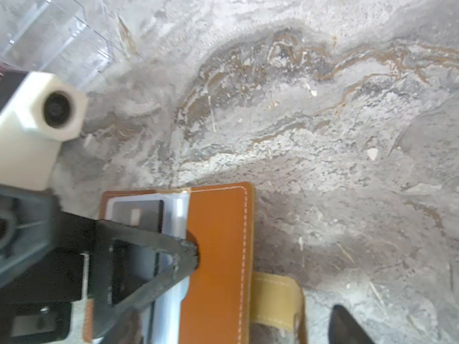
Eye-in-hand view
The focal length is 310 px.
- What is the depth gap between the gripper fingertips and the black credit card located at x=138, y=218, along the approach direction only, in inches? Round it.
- Estimated 4 inches.
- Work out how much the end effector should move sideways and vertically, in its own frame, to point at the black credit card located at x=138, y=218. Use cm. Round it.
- Go 6 centimeters to the left and 5 centimeters down.
